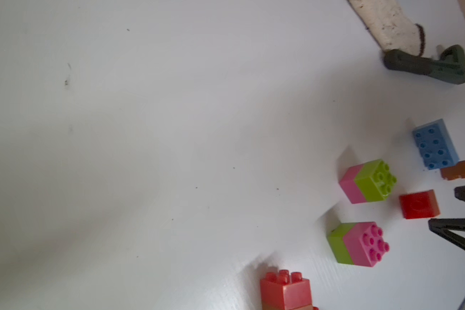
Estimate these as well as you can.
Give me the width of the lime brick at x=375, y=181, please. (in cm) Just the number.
3.7
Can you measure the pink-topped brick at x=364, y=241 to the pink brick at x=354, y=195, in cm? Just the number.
6.5
